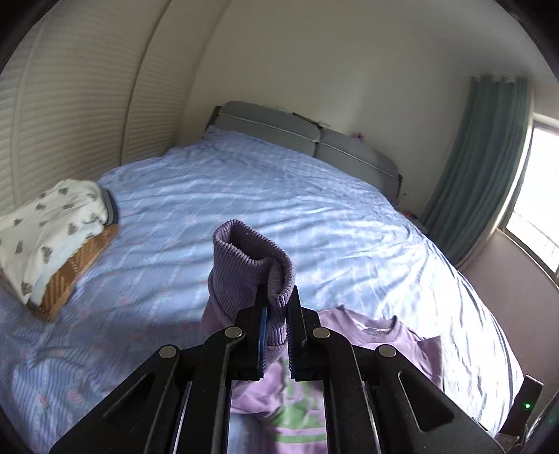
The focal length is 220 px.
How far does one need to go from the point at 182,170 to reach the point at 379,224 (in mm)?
884

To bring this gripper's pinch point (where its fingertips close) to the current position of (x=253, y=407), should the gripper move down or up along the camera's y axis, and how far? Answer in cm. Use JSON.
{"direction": "down", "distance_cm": 15.0}

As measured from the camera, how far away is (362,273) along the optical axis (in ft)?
1.608

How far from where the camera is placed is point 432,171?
1911 millimetres

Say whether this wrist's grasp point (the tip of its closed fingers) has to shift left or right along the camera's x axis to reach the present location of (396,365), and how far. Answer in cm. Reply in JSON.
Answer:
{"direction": "right", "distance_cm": 3.9}

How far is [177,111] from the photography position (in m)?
1.683

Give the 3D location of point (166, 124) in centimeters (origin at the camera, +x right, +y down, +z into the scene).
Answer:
(-101.5, -105.0, 160.1)

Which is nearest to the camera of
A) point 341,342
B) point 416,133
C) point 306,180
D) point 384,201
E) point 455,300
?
point 341,342

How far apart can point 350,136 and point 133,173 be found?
6.376ft

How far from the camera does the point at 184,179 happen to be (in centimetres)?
63.2

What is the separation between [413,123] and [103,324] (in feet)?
8.695

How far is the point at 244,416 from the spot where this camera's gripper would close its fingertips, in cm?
17.7

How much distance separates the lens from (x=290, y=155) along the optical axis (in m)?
1.389

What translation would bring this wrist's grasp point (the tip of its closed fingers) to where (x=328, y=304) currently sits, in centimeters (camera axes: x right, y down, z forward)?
(9.7, 8.9, 24.4)

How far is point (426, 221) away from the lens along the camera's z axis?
2.017m

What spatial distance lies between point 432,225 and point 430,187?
46.9 cm

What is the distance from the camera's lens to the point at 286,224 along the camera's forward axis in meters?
0.584

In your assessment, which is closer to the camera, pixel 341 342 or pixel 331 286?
pixel 341 342

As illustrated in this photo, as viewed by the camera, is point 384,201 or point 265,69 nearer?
point 384,201

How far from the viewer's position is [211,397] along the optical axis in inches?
1.68

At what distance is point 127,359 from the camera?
0.178 meters

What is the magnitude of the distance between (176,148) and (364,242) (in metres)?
1.059

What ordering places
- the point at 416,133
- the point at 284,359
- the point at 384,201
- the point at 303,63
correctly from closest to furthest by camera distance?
the point at 284,359, the point at 384,201, the point at 303,63, the point at 416,133

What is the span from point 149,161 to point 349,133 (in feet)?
6.037

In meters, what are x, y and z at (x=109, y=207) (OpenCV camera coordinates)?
(-0.280, -0.050, 0.279)

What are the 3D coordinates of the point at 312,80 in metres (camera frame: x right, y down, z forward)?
(0.352, -1.518, 1.646)
